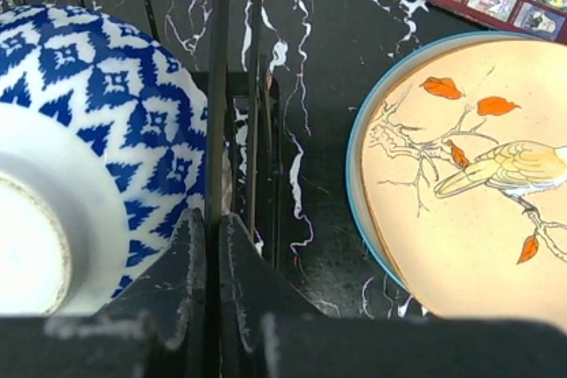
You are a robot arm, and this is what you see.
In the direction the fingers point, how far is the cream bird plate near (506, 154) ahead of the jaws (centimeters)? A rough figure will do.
15 cm
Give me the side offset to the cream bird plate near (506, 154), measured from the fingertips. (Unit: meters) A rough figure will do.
right: 0.20 m
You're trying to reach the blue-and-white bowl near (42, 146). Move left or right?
left
